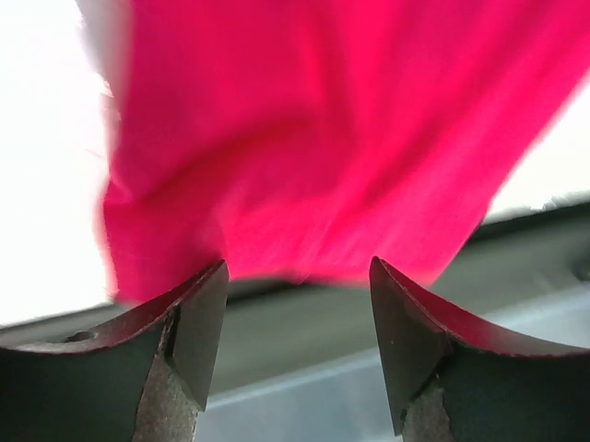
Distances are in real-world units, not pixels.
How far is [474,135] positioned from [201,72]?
126 millimetres

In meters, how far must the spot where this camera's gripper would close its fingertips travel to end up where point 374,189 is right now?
0.06

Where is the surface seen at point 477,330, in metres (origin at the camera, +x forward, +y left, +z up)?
(0.076, -0.038, -0.023)

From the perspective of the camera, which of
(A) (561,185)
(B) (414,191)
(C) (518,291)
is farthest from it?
(C) (518,291)

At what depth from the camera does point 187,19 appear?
4.19 inches

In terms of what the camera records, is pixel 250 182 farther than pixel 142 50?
Yes

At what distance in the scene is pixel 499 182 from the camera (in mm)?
204

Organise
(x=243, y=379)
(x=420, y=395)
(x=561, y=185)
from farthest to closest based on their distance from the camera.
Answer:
(x=243, y=379) → (x=561, y=185) → (x=420, y=395)

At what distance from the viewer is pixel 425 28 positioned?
0.13 meters

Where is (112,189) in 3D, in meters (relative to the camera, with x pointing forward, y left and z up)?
(0.142, 0.074, 0.013)

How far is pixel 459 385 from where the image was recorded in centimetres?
6.5

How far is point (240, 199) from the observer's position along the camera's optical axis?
0.15m

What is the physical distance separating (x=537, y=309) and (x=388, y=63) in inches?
14.33

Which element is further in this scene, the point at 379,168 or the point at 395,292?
the point at 379,168

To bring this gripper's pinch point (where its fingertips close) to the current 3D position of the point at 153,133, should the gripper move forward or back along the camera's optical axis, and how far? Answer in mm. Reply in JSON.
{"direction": "back", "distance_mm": 20}

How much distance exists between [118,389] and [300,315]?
7.51 inches

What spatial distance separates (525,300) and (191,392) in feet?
1.17

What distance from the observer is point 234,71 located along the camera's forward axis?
0.12 metres

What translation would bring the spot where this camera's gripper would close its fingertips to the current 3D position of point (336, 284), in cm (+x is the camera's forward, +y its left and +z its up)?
(8.3, -2.5, -2.1)

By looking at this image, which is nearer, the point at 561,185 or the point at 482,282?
the point at 561,185

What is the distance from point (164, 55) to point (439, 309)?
110mm

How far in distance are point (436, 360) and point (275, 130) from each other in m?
0.10

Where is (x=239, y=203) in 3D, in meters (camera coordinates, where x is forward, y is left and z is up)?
(0.153, 0.026, 0.008)

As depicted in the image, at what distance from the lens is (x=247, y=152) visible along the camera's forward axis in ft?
0.47

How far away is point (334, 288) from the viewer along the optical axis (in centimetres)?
23.6

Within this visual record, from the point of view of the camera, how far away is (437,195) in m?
0.19

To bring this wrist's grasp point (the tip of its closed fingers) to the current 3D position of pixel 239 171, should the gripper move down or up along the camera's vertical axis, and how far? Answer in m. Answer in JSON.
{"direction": "up", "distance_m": 0.039}
